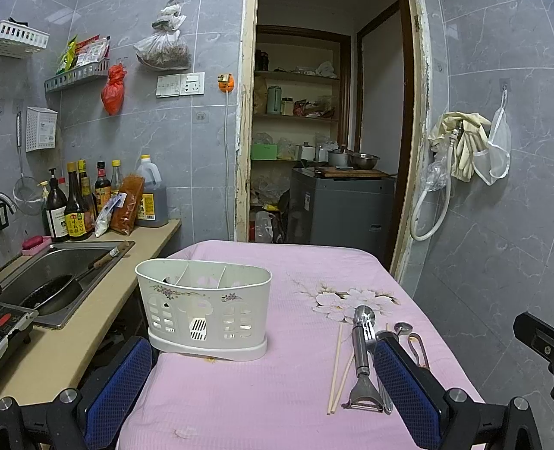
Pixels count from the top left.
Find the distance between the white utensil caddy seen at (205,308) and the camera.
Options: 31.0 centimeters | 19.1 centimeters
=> 31.0 centimeters
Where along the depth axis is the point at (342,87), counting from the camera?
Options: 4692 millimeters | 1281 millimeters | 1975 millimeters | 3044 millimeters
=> 1975 millimeters
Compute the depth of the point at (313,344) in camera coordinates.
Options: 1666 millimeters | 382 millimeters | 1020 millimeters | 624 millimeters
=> 382 millimeters
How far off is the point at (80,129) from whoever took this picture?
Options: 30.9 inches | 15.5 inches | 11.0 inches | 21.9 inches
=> 30.9 inches
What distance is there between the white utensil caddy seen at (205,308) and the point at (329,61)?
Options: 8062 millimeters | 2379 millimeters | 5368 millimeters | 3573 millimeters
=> 2379 millimeters
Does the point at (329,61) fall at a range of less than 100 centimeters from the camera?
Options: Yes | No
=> No
